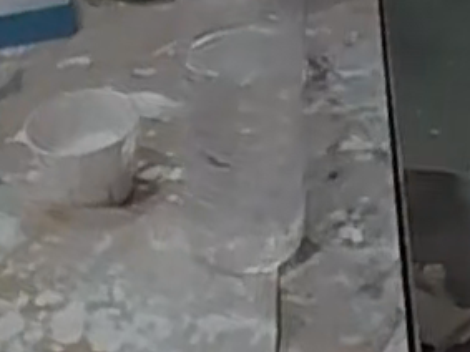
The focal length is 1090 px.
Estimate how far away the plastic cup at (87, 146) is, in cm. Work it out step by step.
Opposite edges: (21, 139), (138, 139)
True span ≈ 6.7 cm
Apparent span = 138 - 21 = 117 px
Distance from the camera = focal length * true span / apparent span = 1090 * 6.7 / 117 = 62.4 cm
